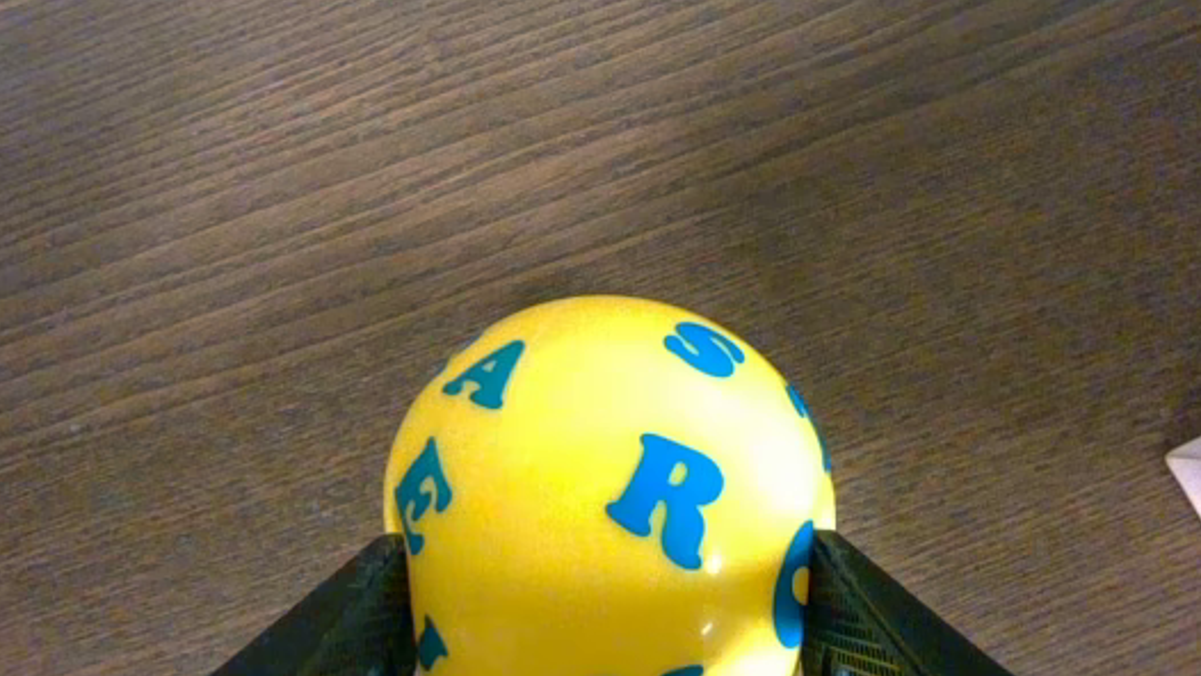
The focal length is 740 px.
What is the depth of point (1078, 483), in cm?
13.3
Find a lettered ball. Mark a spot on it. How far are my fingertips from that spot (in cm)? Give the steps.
Where the fingertips would meet: pixel (606, 572), depth ≈ 9.5 cm
Lettered ball: pixel (608, 494), depth ≈ 8.4 cm
Forward = object depth - fingertip depth = 8.4 - 9.5 = -1.1 cm
Right of the fingertips ≈ 0.0 cm
Down from the fingertips ≈ -1.3 cm
Distance = sqrt(forward^2 + right^2 + down^2) = sqrt((-1.1)^2 + 0.0^2 + (-1.3)^2) = 1.7 cm
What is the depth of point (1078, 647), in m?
0.129
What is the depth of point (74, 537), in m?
0.153
